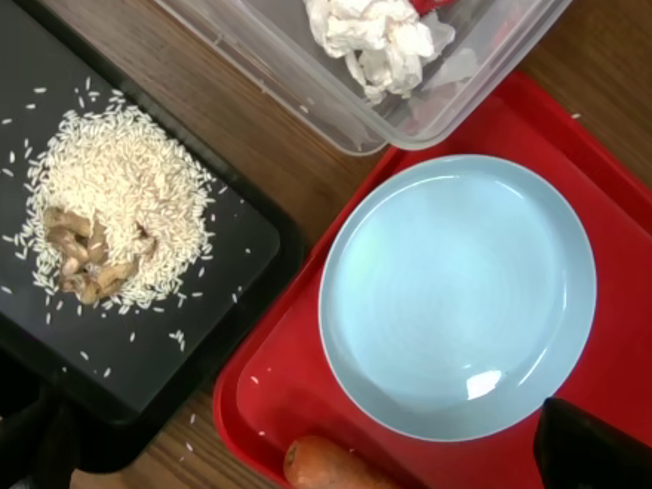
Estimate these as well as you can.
Edge to edge, how wide is the light blue plate at pixel (458,295)? ~0.182 m.
Please determine how far apart the carrot at pixel (326,473) and the light blue plate at pixel (458,295) are. ~0.142 m.
